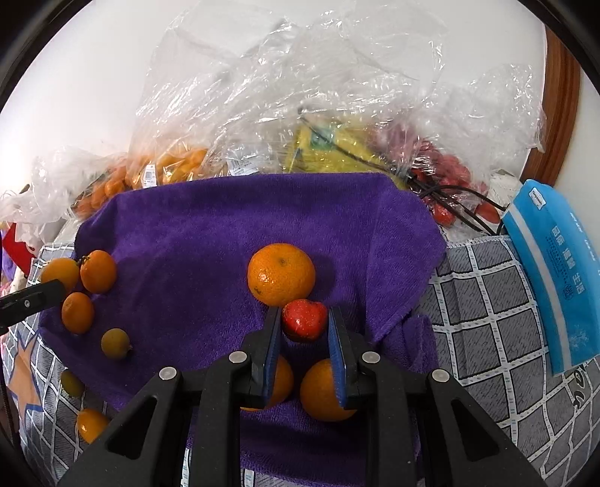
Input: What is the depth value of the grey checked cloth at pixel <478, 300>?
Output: 13.3cm or so.
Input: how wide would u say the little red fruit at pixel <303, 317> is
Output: It's about 2.2cm across.
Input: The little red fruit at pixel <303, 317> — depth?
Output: Estimated at 10.9cm.
